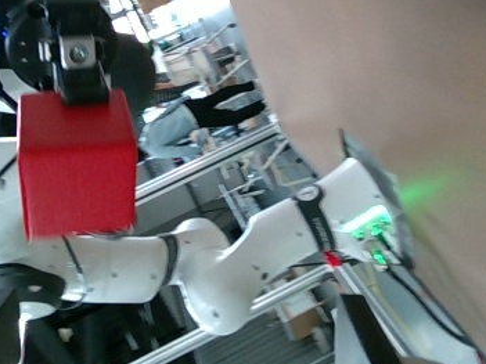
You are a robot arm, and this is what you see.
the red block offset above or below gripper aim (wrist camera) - up by 2.2 cm
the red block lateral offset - left by 6.8 cm
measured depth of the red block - 29.9 cm
